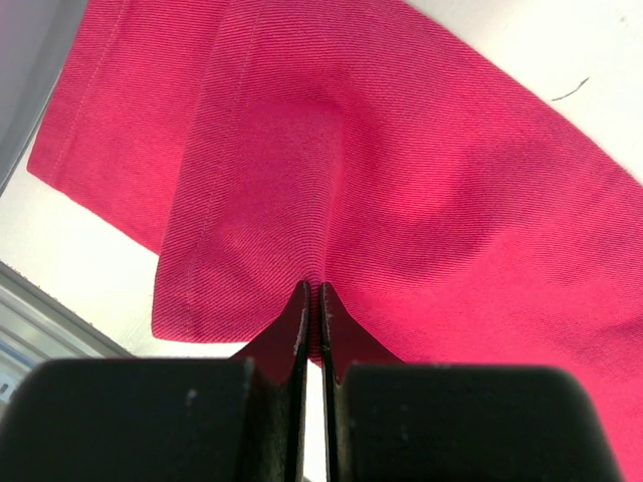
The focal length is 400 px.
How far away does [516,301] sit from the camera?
0.250 meters

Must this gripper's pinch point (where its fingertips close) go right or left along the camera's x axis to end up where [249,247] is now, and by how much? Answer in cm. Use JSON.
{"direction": "left", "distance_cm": 2.8}

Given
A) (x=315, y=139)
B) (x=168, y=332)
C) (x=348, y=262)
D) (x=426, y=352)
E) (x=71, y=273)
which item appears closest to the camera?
(x=168, y=332)

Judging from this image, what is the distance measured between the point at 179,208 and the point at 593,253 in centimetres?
23.7

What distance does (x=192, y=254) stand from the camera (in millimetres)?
165

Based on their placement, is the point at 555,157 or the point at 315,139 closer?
the point at 315,139

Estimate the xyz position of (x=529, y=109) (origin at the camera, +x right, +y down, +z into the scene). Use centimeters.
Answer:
(11.5, -7.4, 21.6)

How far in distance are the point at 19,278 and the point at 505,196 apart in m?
0.364

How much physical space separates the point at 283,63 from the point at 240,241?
0.304ft

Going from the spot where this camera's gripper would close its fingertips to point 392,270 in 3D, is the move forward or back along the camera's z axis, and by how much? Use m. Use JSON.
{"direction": "forward", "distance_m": 0.075}

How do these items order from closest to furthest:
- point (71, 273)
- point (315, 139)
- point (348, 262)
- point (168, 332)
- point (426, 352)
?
point (168, 332)
point (315, 139)
point (348, 262)
point (426, 352)
point (71, 273)

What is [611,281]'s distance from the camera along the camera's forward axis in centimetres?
24.4

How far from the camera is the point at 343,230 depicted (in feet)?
0.724

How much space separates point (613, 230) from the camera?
0.234m

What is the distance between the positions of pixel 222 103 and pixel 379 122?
3.19 inches

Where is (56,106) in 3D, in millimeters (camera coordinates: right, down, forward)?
(-160, -82, 236)

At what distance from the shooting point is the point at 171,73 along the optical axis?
0.219 metres

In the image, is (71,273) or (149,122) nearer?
(149,122)

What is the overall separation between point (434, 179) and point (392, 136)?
0.112ft

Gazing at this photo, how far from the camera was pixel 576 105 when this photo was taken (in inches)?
8.50

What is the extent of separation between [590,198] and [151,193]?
0.267 meters

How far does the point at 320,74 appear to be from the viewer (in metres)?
0.199

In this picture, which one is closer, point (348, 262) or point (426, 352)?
point (348, 262)

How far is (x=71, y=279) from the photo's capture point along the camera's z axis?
307 mm

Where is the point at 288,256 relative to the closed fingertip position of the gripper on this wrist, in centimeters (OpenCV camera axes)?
(-1.1, -1.3, 1.6)

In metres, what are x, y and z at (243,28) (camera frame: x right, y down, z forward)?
(-0.038, -0.104, 0.189)

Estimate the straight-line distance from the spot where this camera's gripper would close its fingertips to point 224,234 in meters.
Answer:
0.048
